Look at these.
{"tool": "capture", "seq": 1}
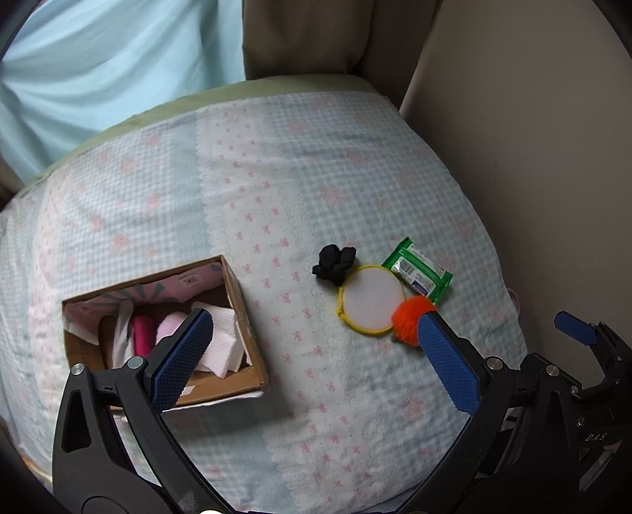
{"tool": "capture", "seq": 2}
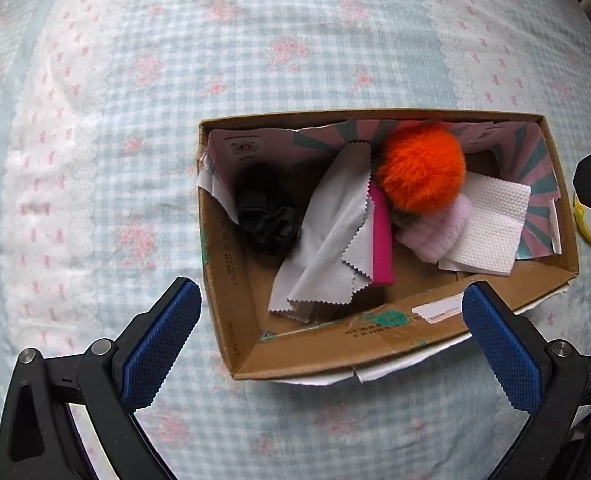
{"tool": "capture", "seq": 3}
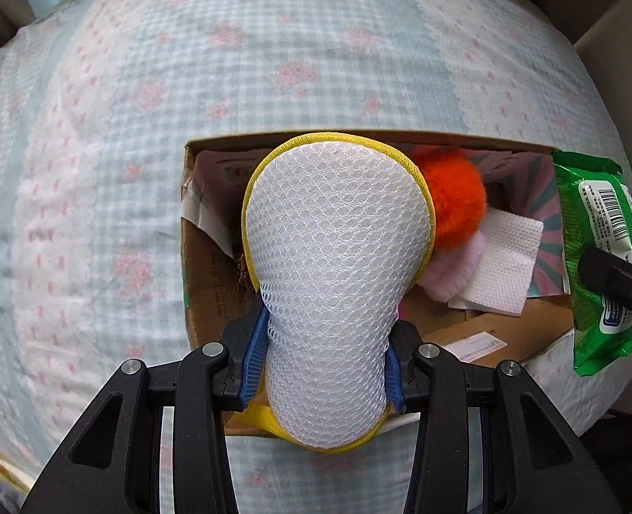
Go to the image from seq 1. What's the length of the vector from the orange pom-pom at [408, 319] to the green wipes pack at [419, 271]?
Approximately 0.091 m.
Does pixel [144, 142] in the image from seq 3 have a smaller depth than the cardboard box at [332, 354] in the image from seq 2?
No.
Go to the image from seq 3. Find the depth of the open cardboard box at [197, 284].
Approximately 0.149 m.
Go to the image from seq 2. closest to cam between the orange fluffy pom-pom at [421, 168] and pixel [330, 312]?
The orange fluffy pom-pom at [421, 168].
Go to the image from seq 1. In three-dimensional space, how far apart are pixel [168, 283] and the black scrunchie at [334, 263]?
Approximately 0.239 m.
